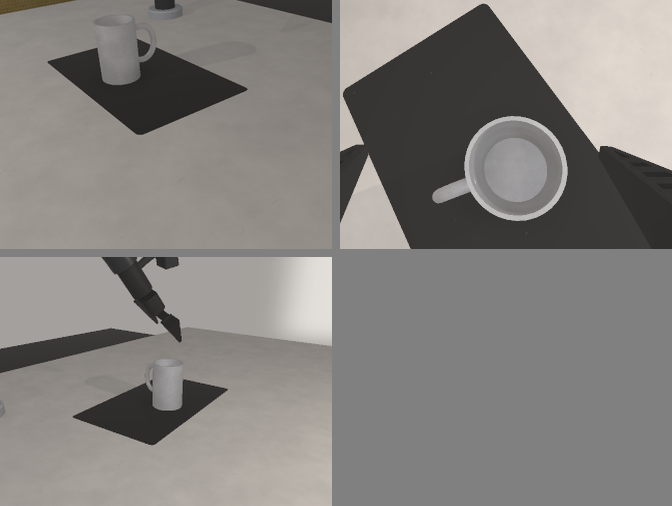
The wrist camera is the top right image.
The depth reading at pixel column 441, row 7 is 0.32 meters.
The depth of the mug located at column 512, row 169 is 0.28 meters.
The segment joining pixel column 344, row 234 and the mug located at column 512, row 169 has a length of 0.18 meters.
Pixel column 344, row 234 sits 0.28 meters from the camera.
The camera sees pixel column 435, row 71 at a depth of 0.31 meters.
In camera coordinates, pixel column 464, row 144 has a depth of 0.29 meters.
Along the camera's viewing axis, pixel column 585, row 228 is 0.28 meters out.
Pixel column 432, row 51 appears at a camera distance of 0.31 meters.
